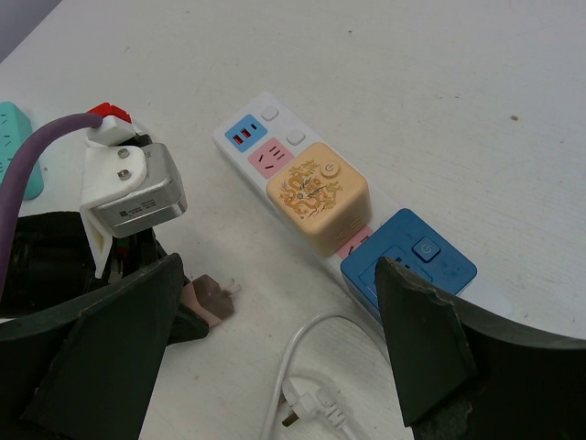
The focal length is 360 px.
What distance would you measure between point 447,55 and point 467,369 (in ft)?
1.270

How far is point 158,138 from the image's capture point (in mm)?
423

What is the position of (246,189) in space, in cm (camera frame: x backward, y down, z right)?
(-36.7, -3.7, -4.8)

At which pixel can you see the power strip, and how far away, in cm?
(276, 159), 33.6 cm

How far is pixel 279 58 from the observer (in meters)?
0.429

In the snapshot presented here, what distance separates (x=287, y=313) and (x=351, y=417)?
9.4 cm

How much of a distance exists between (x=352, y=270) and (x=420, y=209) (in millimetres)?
130

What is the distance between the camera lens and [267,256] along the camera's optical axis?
1.093 feet

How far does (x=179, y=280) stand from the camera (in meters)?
0.151

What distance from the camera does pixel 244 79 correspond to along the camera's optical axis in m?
0.429

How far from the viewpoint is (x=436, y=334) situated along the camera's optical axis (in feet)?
0.295

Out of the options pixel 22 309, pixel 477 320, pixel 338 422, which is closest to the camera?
pixel 477 320

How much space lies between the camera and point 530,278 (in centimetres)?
27.5

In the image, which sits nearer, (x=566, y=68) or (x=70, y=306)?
(x=70, y=306)

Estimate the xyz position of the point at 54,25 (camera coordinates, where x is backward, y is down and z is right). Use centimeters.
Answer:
(-57.6, -32.5, -38.8)

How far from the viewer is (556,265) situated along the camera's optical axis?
0.275m

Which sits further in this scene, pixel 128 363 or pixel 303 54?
pixel 303 54

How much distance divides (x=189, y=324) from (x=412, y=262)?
0.178 metres
